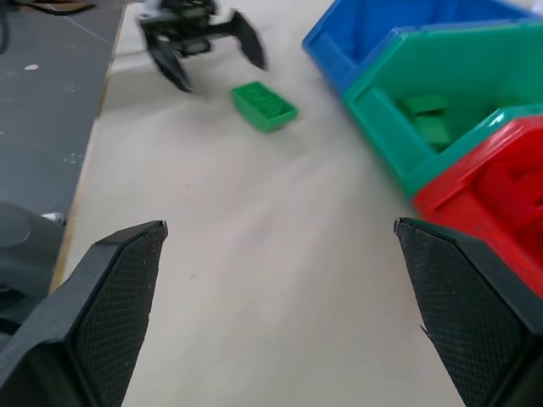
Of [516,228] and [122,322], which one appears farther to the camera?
[516,228]

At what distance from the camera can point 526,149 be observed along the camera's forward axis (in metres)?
0.175

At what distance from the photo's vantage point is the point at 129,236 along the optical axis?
79 millimetres

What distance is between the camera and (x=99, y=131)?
29.3 centimetres

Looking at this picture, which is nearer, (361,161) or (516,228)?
(516,228)

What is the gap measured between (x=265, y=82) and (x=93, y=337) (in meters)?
0.332

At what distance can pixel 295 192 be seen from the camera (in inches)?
9.91

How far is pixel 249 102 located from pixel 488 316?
263 millimetres

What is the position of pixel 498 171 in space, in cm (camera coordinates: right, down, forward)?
(12.1, -1.6, 17.3)

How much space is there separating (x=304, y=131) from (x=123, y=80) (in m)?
0.201

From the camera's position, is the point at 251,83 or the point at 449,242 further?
the point at 251,83

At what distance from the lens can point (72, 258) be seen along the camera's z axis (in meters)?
0.208

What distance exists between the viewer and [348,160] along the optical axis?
0.908ft

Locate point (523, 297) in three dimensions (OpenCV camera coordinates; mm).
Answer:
(47, 17, 60)

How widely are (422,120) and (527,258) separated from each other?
12.6cm

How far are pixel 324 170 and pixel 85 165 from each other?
0.191 metres

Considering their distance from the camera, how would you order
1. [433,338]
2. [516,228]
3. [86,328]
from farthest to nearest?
[516,228], [433,338], [86,328]

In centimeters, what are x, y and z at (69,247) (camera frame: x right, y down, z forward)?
(-12.7, 2.9, 21.3)

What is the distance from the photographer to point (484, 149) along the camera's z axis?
0.587 feet

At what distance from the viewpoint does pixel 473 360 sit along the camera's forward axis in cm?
6.6

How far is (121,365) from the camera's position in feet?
0.226

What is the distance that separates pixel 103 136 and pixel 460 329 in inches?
11.64

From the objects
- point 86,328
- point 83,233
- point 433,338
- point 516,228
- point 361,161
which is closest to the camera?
point 86,328
